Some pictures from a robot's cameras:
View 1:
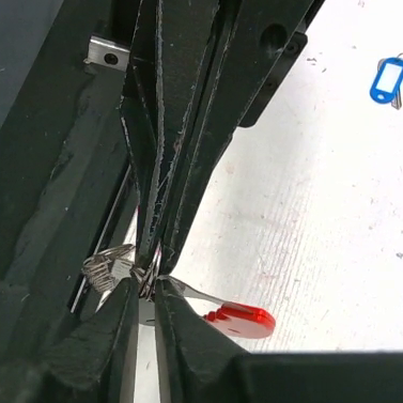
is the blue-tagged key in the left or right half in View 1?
right
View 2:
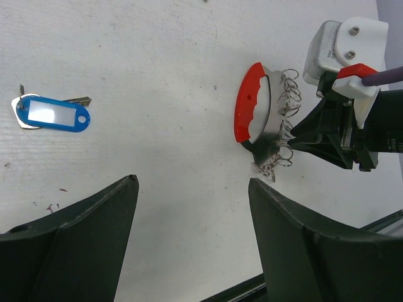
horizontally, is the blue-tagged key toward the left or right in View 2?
left
